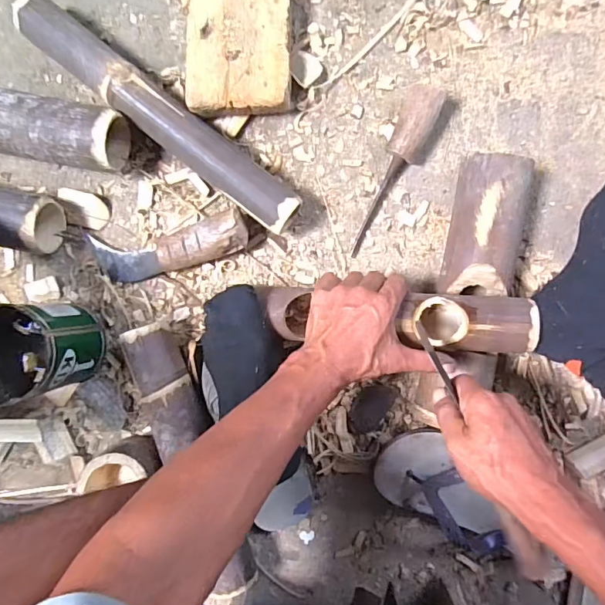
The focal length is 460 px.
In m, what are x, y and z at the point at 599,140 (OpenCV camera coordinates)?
(0.346, -0.188, 0.523)

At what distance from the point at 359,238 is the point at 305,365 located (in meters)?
0.191

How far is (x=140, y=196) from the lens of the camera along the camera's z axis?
0.561 m

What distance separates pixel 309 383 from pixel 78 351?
0.277 meters

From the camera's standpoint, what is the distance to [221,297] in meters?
0.493

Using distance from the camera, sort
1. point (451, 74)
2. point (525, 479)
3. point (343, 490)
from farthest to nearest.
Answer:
point (343, 490), point (451, 74), point (525, 479)

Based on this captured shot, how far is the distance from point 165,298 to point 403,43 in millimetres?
416

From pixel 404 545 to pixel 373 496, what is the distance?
2.91 inches

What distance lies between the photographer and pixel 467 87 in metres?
0.527

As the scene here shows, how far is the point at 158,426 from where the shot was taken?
522mm

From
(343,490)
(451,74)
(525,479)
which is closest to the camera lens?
(525,479)

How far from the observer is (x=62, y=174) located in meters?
0.566

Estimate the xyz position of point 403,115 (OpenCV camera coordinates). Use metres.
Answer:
(0.114, -0.210, 0.508)

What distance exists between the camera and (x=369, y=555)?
58.3 centimetres

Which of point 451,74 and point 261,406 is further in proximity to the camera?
point 451,74

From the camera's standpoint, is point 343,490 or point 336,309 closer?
point 336,309

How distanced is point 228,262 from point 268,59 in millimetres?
233

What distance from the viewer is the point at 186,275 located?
0.567 m

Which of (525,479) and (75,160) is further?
(75,160)

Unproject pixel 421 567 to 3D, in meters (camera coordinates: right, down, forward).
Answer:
(0.150, 0.333, 0.579)

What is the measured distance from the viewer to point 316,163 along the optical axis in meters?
0.545

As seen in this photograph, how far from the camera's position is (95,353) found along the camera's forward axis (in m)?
0.556

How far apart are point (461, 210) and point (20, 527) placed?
483 millimetres
